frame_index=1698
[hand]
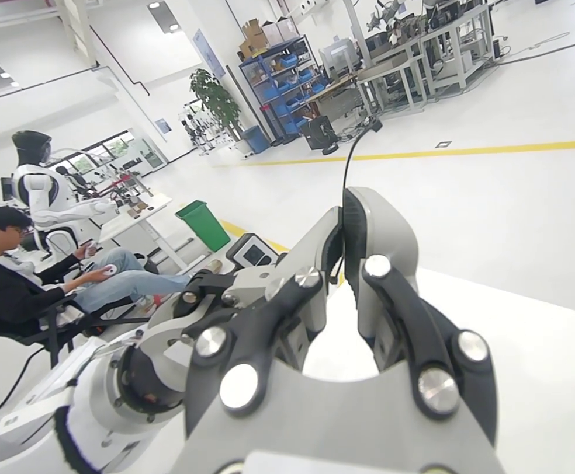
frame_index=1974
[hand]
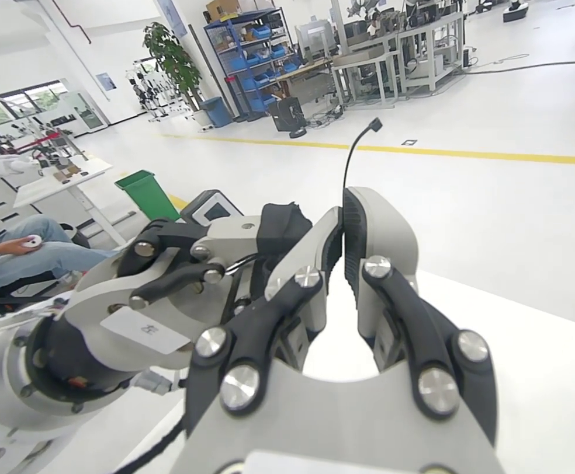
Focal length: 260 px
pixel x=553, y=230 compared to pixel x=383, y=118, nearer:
Pixel x=553, y=230.
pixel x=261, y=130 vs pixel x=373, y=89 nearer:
Pixel x=373, y=89.
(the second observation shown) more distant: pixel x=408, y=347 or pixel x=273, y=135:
Pixel x=273, y=135.
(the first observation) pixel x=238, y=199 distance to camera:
12 ft.
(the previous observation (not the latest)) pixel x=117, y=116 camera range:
22 ft.
